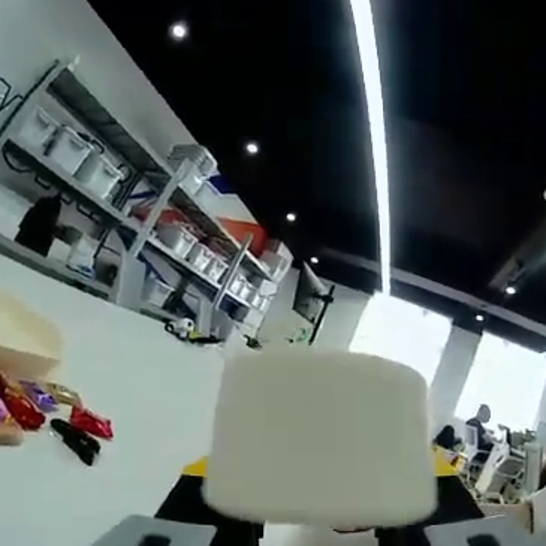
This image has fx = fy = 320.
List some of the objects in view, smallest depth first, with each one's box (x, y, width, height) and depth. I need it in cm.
1. black object: [51, 419, 49, 46]; 17.7 cm
2. red snack packet: [69, 407, 45, 33]; 21.3 cm
3. white storage bin: [75, 153, 49, 46]; 162.7 cm
4. white storage bin: [157, 224, 40, 35]; 278.3 cm
5. white storage bin: [144, 277, 30, 30]; 278.7 cm
6. white storage bin: [187, 242, 27, 32]; 308.3 cm

